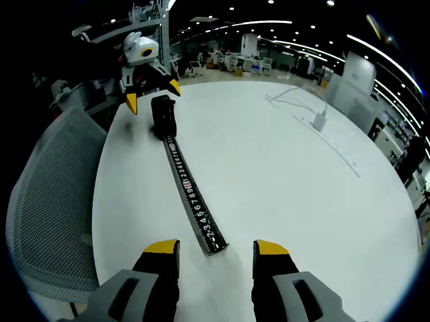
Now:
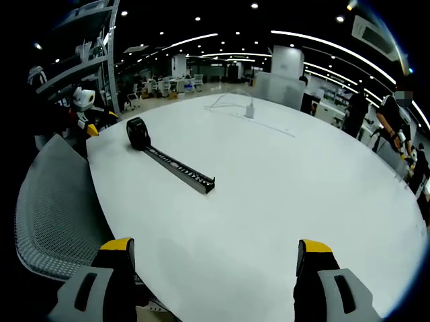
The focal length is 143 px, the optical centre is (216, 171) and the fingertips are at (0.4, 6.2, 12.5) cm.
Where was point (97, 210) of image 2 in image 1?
[89, 205]
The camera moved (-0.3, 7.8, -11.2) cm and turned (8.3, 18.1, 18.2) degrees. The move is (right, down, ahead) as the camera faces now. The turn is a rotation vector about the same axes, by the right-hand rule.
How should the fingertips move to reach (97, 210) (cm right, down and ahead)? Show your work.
Match in image 1: (89, 205)
Lens distortion: too large to triangulate
Depth ~ 20.4 cm
Right of the camera ~ -24.0 cm
Down from the camera ~ 8.0 cm
From the fingertips = (right, down, depth) - fingertips = (-24.0, 8.0, 20.4) - (0.4, 6.2, 12.5) = (-24.4, 1.8, 7.9) cm
If I closed now, would that point be between the fingertips? no
